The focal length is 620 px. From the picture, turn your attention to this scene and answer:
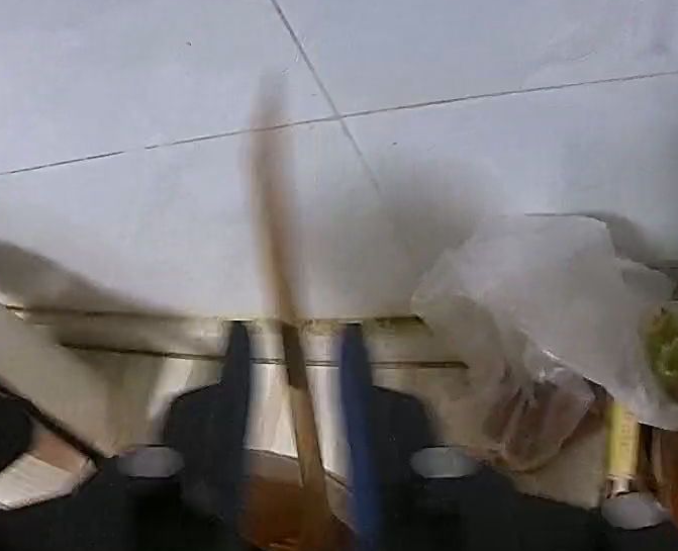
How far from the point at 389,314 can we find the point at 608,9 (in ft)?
0.791

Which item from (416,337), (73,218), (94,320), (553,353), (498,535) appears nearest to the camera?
(498,535)

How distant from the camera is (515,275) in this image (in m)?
0.266

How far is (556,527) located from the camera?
76mm

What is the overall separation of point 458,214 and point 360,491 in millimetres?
206

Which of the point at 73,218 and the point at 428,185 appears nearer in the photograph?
the point at 428,185

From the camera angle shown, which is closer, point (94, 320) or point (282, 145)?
point (282, 145)

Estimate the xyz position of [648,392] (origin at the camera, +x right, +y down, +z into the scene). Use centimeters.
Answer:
(11.9, 4.8, 21.6)

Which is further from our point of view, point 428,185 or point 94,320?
point 94,320

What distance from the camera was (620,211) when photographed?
257mm

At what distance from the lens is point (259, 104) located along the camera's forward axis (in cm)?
23.4

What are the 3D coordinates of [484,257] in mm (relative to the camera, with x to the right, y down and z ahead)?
(66, -7, 277)

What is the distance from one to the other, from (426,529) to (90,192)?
11.15 inches

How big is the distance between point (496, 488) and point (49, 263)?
0.397 metres

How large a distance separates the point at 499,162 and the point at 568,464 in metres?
0.218

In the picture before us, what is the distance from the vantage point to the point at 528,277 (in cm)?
26.2

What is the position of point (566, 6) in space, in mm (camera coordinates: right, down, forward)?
(73, -82, 173)

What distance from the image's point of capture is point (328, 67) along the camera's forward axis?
21.2cm

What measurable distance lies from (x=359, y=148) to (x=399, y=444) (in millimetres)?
174

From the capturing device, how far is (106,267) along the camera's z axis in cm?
39.1

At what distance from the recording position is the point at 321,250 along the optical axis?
32.0 centimetres

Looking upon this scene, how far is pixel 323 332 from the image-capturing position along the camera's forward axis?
401 millimetres

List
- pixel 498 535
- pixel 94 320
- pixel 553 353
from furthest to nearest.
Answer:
pixel 94 320 → pixel 553 353 → pixel 498 535
